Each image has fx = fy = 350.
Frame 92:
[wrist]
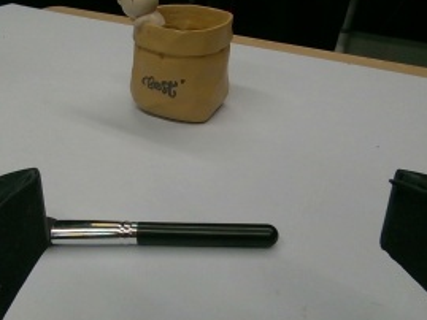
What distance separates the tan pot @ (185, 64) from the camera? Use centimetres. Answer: 25.4 cm.
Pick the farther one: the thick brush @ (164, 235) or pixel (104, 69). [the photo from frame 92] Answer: Pixel (104, 69).
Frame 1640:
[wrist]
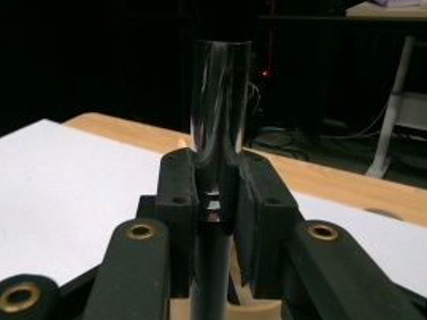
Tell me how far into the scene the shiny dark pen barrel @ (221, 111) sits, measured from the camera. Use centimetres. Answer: 8.7 cm.
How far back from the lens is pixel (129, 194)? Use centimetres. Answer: 39.0 cm.
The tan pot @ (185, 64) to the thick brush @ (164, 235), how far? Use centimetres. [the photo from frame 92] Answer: 13.4 cm.
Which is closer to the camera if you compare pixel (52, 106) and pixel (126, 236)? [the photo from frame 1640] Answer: Pixel (126, 236).
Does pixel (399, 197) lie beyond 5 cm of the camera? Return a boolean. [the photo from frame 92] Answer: True
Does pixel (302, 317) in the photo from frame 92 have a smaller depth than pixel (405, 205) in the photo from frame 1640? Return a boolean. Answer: True
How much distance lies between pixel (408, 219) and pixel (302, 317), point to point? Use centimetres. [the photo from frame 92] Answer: 9.0 cm.
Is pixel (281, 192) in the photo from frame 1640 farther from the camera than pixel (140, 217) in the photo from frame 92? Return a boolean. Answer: False
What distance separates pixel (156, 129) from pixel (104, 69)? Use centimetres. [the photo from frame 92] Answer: 14.8 cm.
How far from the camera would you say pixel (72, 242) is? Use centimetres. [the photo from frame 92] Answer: 17.6 cm.
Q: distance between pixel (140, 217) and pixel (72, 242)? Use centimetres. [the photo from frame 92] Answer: 4.1 cm.
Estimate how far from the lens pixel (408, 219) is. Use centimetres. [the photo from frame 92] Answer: 8.5 cm.
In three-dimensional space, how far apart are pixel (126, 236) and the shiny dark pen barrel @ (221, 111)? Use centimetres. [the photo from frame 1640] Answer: 3.9 cm.
